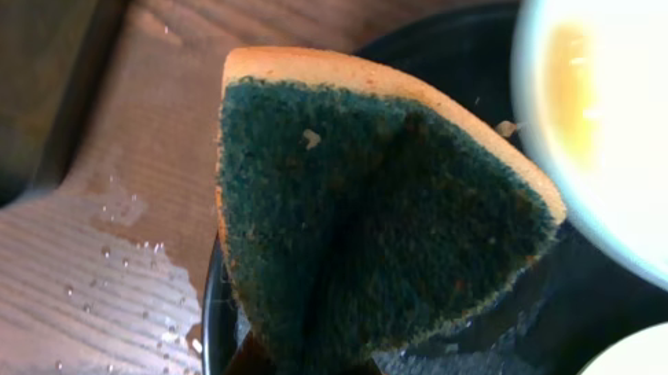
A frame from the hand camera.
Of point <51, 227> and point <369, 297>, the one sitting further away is point <51, 227>.
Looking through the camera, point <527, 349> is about 26 cm away.
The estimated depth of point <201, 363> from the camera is 24 cm.
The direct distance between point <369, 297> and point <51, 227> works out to 23 cm.
